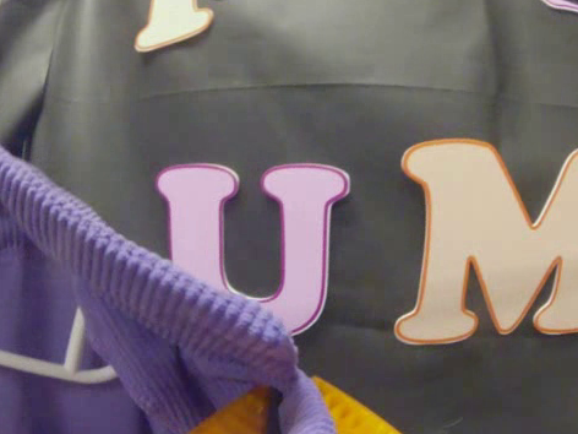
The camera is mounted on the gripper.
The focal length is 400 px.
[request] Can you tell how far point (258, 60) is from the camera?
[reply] ~56.3 cm.
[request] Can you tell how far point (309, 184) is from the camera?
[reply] ~51.9 cm.
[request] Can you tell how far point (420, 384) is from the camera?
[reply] ~45.2 cm.
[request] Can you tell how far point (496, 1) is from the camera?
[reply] ~46.8 cm.
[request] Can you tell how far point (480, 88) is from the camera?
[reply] ~45.9 cm.
